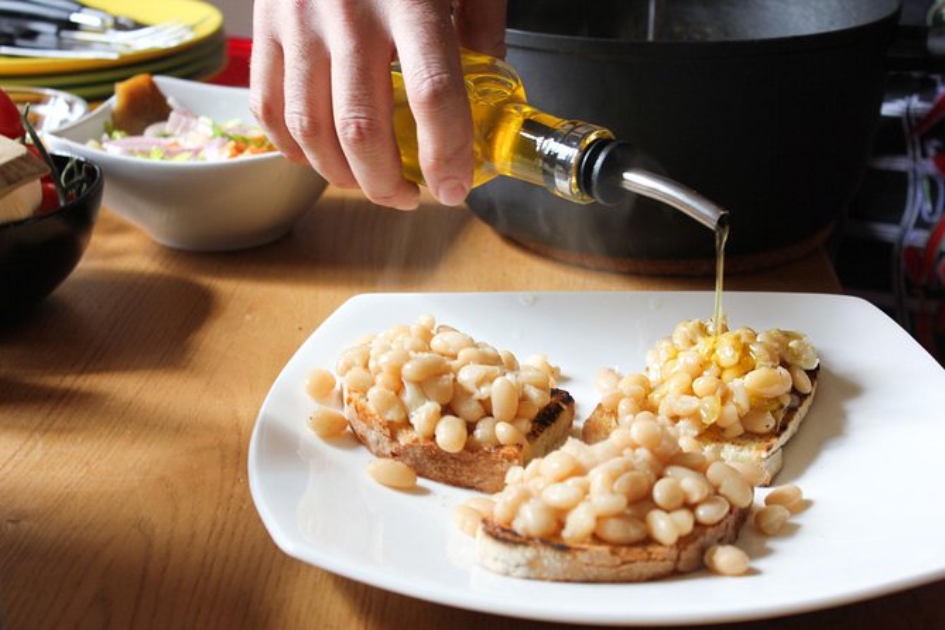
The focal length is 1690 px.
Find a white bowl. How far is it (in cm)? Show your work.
Position in the image: (195, 184)
Endpoints: (45, 139), (311, 206)
Size in pixels = √((311 − 45)² + (206 − 139)²) = 274 px
Actual size ≈ 15.0 cm
Depth = focal length × actual size ÷ size in pixels = 1690 × 15.0 ÷ 274 = 92.5 cm
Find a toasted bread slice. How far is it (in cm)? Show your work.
Position in the image: (598, 555)
Endpoints: (479, 558), (733, 541)
Size in pixels = √((733 − 479)² + (558 − 541)²) = 255 px
Actual size ≈ 9.6 cm
Depth = focal length × actual size ÷ size in pixels = 1690 × 9.6 ÷ 255 = 63.6 cm
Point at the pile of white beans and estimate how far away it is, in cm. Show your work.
Position in the image: (619, 489)
Endpoints: (458, 514), (746, 480)
Size in pixels = √((746 − 458)² + (514 − 480)²) = 290 px
Actual size ≈ 11.1 cm
Depth = focal length × actual size ÷ size in pixels = 1690 × 11.1 ÷ 290 = 64.7 cm
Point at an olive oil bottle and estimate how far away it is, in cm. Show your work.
Position in the image: (544, 144)
Endpoints: (394, 91), (722, 212)
Size in pixels = √((722 − 394)² + (212 − 91)²) = 350 px
Actual size ≈ 14.9 cm
Depth = focal length × actual size ÷ size in pixels = 1690 × 14.9 ÷ 350 = 71.9 cm
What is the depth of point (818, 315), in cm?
81.6
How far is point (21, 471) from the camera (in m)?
0.738
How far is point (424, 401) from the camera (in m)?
0.718
